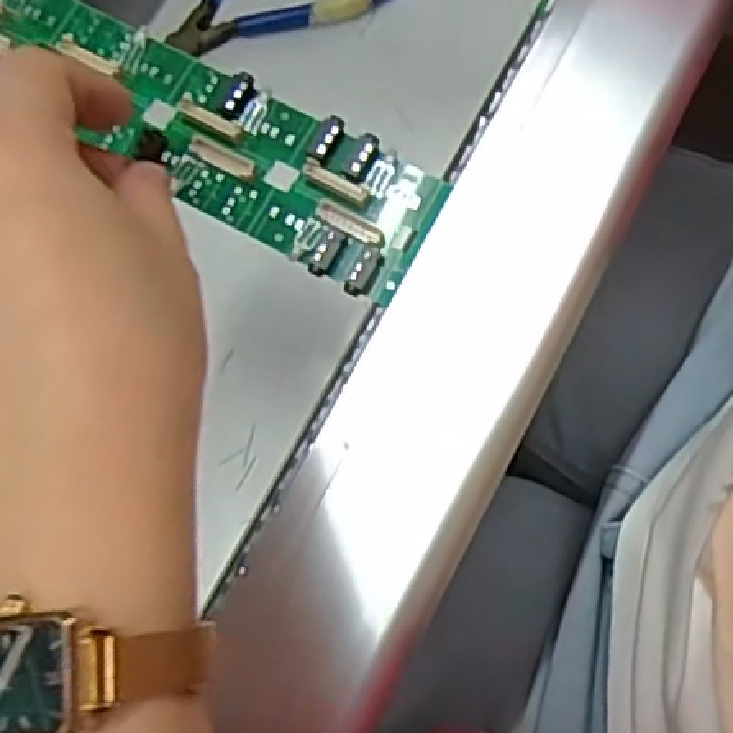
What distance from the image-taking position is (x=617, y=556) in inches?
14.74

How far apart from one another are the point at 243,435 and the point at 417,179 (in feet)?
0.468

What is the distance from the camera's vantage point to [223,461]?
37.5 centimetres

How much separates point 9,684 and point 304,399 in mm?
231

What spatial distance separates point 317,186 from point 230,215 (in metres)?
0.027

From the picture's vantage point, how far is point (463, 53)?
45.2 cm

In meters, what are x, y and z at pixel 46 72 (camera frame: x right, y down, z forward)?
(-0.070, -0.064, 0.215)

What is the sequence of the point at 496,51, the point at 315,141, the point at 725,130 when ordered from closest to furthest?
the point at 315,141 → the point at 496,51 → the point at 725,130

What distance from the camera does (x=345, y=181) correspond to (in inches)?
11.06

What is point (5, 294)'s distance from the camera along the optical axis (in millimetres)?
175

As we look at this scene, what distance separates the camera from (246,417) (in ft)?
1.248

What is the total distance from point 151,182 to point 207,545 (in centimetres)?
16.2

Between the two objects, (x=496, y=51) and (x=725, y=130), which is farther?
(x=725, y=130)

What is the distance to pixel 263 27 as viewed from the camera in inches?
15.97

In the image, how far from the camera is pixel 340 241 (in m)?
0.275

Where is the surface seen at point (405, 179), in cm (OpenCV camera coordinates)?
(1.2, -5.5, 28.0)

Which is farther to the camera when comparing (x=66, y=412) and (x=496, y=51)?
(x=496, y=51)

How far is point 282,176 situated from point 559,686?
236 mm

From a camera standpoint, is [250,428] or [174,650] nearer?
[174,650]

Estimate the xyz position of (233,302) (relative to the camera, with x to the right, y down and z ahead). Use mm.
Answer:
(-52, -26, 386)

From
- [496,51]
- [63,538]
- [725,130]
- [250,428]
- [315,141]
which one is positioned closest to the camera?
[63,538]

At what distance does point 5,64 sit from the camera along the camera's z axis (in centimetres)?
20.6

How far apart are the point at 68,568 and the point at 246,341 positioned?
22.4cm
